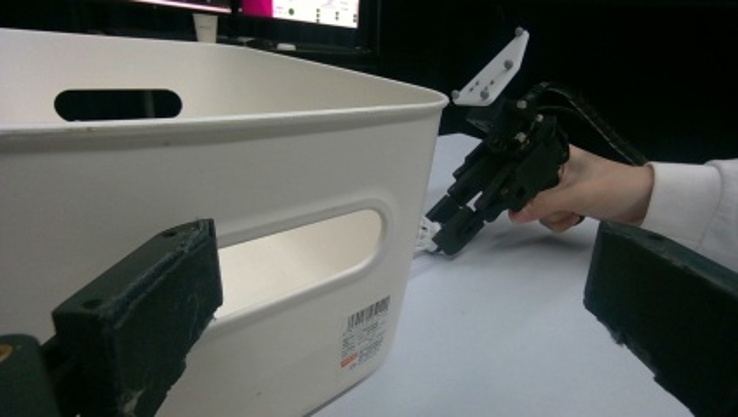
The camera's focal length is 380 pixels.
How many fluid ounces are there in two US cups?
There are 16 US fluid ounces in two US cups.
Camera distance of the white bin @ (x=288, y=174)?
11.7 centimetres
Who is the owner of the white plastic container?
The photo cannot show that.
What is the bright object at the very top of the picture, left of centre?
It appears to be a lit display screen.
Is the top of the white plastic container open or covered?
Open.
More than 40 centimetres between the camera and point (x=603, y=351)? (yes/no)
No
